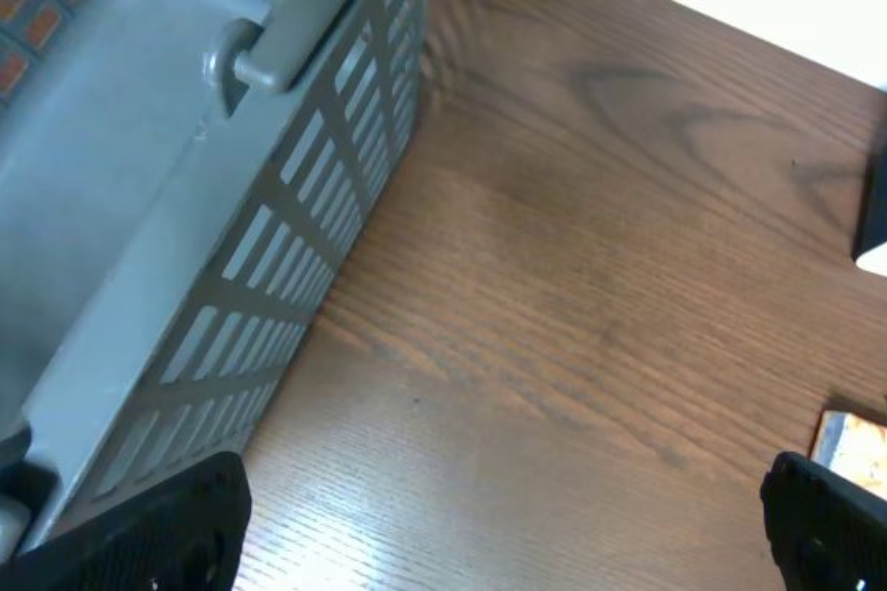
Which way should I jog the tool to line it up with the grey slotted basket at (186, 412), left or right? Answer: left
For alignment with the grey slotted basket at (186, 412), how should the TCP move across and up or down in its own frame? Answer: left by 4.5 inches, then down by 2.0 inches
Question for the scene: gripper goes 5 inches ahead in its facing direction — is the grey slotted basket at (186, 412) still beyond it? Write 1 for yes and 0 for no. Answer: 0
